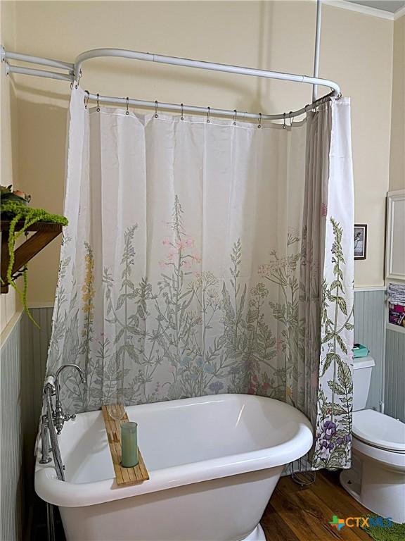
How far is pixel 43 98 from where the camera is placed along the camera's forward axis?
2219 mm

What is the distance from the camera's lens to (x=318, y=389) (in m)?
2.23

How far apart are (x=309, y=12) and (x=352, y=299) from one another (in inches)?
71.1

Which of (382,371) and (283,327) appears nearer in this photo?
(283,327)

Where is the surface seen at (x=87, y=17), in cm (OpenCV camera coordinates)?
(-58, -128, 228)

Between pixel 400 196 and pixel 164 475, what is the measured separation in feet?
7.54

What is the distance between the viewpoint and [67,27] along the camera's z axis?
7.36 feet

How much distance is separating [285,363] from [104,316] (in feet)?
3.54

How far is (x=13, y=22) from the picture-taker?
6.84ft

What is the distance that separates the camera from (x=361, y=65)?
293 cm

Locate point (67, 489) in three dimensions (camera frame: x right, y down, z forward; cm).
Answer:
(-48, 78, 160)

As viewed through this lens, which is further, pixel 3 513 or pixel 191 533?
pixel 191 533

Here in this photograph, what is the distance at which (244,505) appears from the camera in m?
1.97

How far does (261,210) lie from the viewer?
2.54 meters

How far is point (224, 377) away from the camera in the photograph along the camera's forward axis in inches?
101

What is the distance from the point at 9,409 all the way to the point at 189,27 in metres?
2.12

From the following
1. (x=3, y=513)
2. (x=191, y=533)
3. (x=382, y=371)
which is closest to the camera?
(x=3, y=513)

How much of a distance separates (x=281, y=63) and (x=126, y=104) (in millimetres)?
1038

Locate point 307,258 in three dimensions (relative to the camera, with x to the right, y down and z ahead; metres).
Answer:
(0.55, -0.06, 2.34)

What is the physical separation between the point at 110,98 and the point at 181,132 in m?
0.39

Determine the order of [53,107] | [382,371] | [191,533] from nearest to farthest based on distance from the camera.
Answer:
[191,533], [53,107], [382,371]

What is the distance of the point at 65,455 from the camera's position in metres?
2.05

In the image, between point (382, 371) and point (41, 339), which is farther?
point (382, 371)
